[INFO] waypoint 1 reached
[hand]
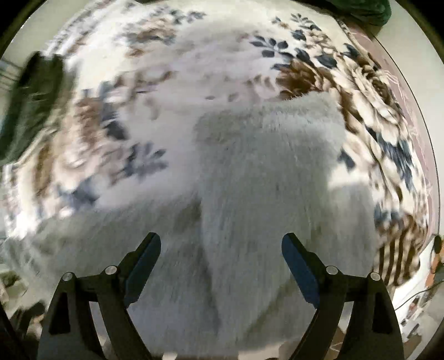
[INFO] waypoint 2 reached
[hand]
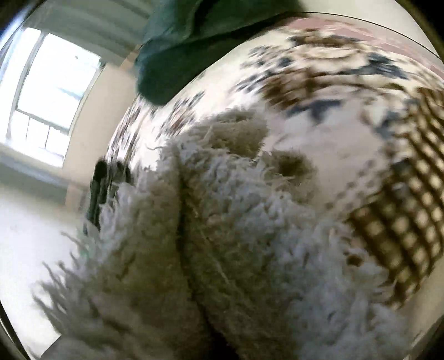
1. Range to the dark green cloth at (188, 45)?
36.7 cm
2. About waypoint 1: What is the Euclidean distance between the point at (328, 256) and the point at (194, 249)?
9.9 cm
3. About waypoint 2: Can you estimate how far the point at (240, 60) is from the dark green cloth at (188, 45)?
22.8 cm
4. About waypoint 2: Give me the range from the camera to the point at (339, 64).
13.2 cm
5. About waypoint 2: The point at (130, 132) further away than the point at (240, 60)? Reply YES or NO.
YES
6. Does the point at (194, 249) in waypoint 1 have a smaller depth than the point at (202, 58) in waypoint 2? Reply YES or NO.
YES
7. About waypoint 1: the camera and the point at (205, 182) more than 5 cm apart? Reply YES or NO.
YES
